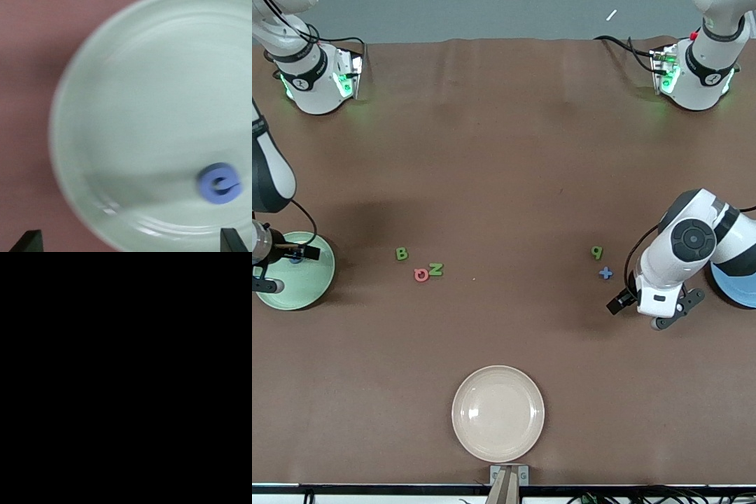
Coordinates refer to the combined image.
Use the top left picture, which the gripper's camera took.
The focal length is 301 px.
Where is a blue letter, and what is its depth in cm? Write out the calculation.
Position in the image: (219, 183)
Opposite edges: (198, 190), (239, 177)
Size in the image = √((239 - 198)² + (190 - 177)²) = 43 px
Physical size ≈ 3.1 cm
Distance from the camera = focal length · physical size / size in the image = 301 · 3.1 / 43 = 21.7 cm
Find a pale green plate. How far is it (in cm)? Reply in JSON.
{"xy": [134, 38], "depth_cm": 19.1}
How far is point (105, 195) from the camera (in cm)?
22.5
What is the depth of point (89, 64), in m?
0.19
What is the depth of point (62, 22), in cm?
19.4
